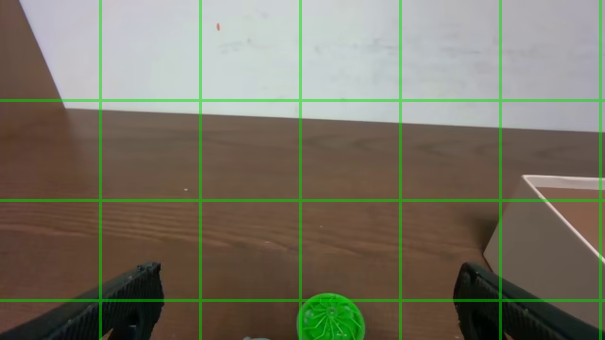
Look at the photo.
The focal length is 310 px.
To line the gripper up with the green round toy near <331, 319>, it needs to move two centimetres to the right.
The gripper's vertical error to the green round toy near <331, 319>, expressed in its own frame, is thirteen centimetres down.
